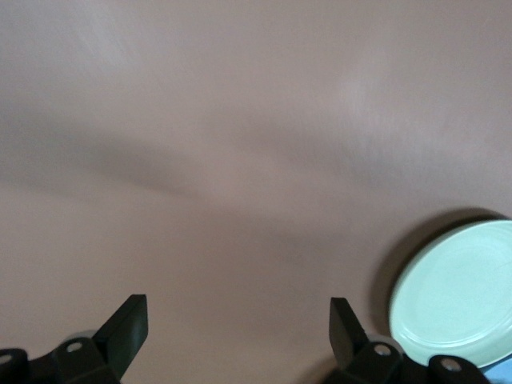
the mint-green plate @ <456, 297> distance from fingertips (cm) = 30.6
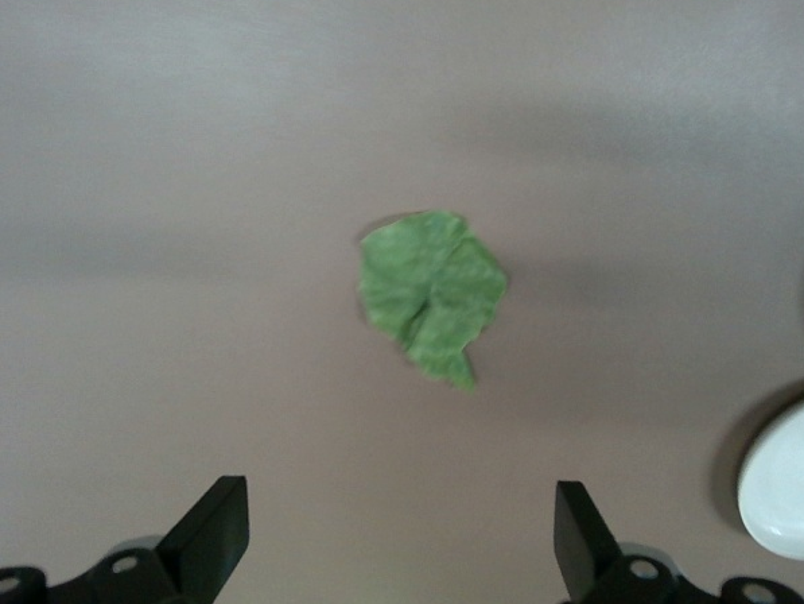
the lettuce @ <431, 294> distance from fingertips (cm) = 25.1
